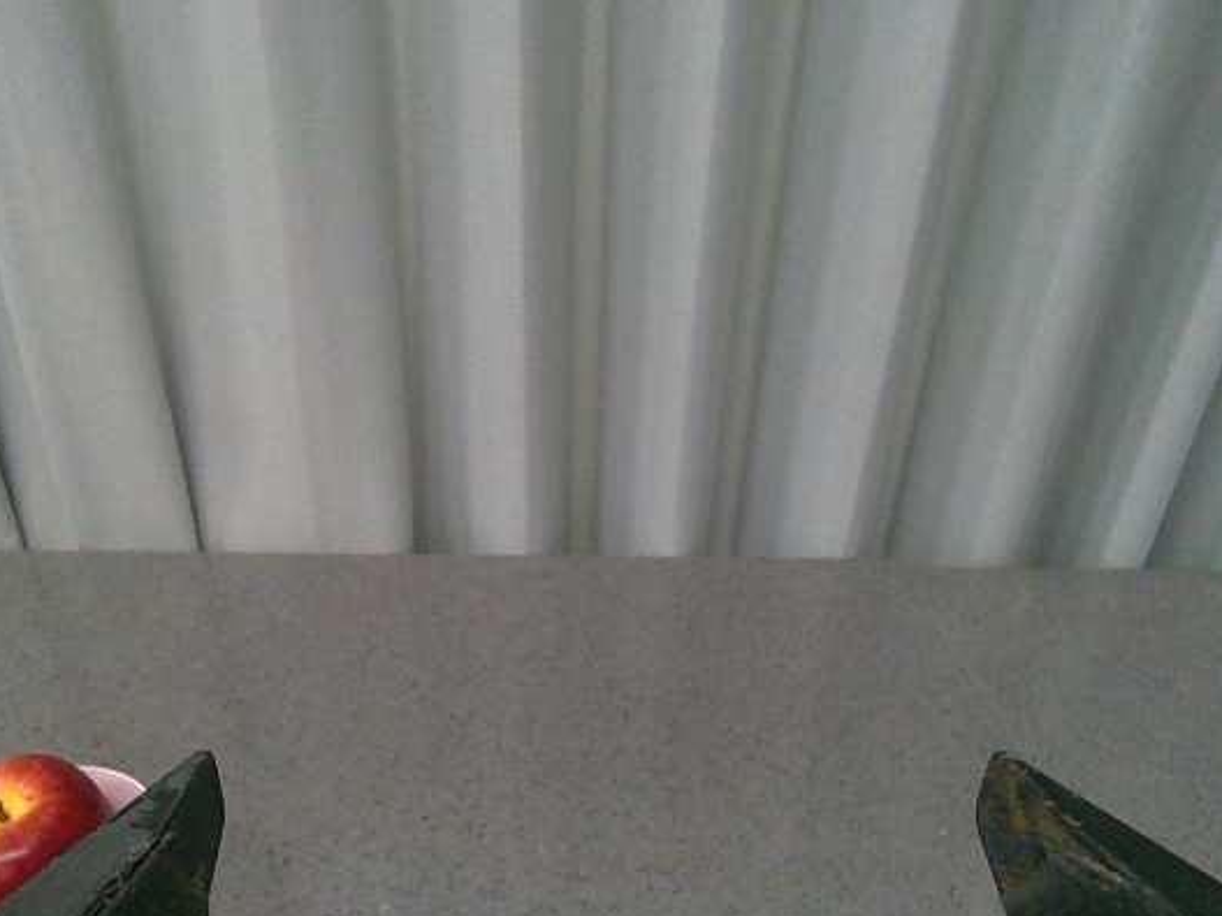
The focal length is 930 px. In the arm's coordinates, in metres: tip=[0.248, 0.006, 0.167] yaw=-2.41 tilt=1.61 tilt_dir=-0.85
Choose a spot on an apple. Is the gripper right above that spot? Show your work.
Apple: pixel (19, 812)
Where the gripper would land: below the picture
Offset right in the picture: about -0.214 m
Offset up in the picture: about 0.208 m
Picture right, in the arm's axes = (cos(yaw), sin(yaw)) = (cos(-2.41), sin(-2.41)) = (-0.744, -0.668)
Picture up, in the arm's axes = (-sin(yaw), cos(yaw)) = (0.668, -0.744)
Move = offset right * picture right + offset up * picture up = -0.214 * (-0.744, -0.668) + 0.208 * (0.668, -0.744) = (0.298, -0.012) m
Target = tip + move = (0.248, 0.006) + (0.298, -0.012) = (0.546, -0.006) m
Length of the move = sqrt(0.298^2 + (-0.012)^2) = 0.298 m
Lined up (within 0.02 m)? 0.298 >= 0.02, so no
